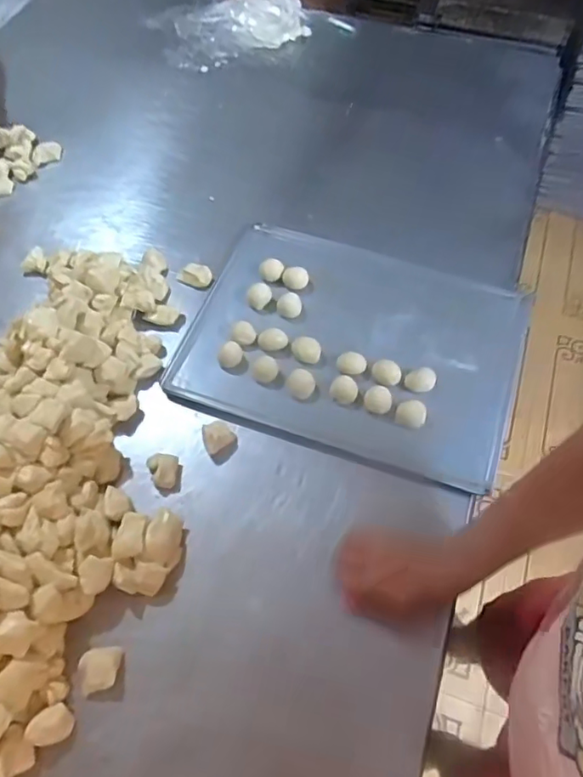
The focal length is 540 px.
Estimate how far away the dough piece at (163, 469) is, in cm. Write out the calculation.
Opposite edges: (164, 453), (164, 490)
Real size ≈ 4.7 cm
Apparent size = 490 − 453 = 37 px
Distance = focal length × real size ÷ apparent size = 540 × 4.7 ÷ 37 = 68.6 cm
